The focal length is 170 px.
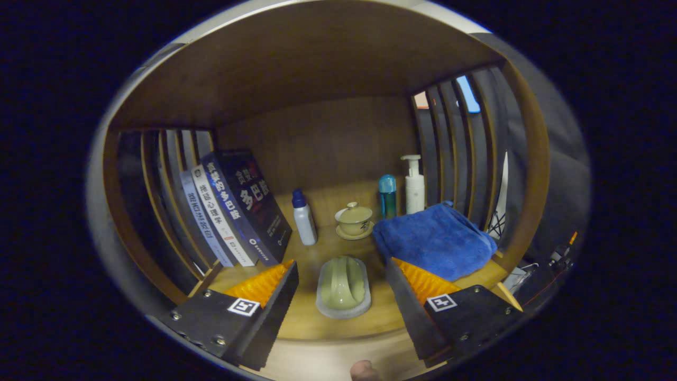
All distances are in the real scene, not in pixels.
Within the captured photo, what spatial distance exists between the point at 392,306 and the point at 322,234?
0.253 meters

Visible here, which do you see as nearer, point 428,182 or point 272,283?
point 272,283

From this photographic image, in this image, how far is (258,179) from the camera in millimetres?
355

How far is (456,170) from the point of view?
30.5 cm

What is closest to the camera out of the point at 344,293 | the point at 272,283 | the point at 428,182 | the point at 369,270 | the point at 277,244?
the point at 272,283

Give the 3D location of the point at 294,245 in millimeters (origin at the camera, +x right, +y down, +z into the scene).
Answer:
(-104, 122, 359)

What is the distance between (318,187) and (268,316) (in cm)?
36.2

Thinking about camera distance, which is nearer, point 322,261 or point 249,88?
point 249,88

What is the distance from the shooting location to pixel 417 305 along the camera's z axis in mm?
70

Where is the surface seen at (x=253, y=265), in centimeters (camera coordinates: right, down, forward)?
(-17.8, 15.6, 28.9)

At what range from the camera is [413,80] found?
25.0 cm

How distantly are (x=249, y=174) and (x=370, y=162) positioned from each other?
27.6cm

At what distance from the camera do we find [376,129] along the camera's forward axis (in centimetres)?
38.3

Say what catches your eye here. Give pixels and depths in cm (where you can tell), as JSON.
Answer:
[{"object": "lidded cup", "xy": [354, 220], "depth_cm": 34.7}, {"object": "dark book", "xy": [256, 203], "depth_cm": 30.6}, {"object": "blue towel", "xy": [434, 239], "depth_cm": 23.4}, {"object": "square black-and-white marker", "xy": [243, 306], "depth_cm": 6.0}, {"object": "green dish", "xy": [344, 286]}]

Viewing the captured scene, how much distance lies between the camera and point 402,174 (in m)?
0.424

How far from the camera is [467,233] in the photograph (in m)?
0.215

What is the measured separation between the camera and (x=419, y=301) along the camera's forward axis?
7.4cm

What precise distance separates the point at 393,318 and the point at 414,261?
0.092 meters
